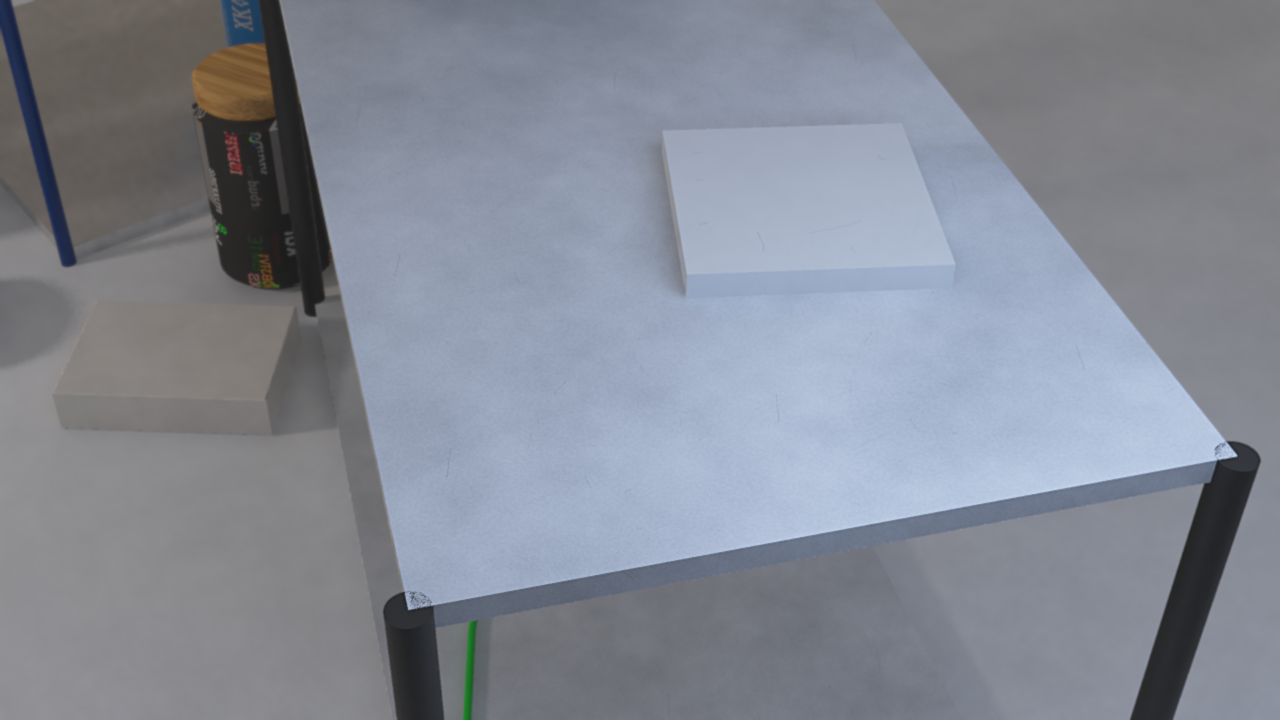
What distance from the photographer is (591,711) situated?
72.2 cm

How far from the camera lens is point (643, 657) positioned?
74.6 cm

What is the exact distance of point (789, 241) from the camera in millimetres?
540

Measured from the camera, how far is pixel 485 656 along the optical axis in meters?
0.745

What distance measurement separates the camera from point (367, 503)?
2.689 ft

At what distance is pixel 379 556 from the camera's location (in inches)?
31.18

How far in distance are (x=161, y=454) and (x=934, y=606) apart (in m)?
0.400

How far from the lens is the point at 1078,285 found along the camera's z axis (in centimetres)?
53.9

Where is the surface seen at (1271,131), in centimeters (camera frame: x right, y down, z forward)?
(42.6, -15.4, 111.9)

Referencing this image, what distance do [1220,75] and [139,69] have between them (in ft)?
2.487

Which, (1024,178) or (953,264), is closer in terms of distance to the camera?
(953,264)

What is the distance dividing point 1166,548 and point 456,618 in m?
0.489

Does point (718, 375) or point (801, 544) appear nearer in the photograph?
point (801, 544)

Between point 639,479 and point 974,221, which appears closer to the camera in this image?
point 639,479

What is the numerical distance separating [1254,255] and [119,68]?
2.489ft

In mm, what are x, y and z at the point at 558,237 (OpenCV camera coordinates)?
(-27, -41, 557)

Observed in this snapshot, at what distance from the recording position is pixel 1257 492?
0.846m
